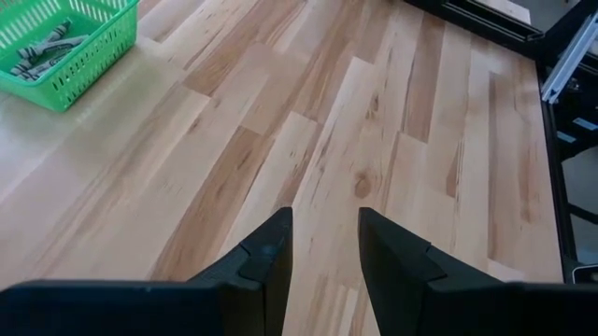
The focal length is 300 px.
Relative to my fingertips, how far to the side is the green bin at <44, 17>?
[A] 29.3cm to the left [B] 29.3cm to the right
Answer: [A] 29.3cm to the left
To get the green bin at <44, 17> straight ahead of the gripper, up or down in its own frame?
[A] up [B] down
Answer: [A] up
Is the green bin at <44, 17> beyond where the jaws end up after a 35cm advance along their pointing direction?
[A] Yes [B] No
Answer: [B] No
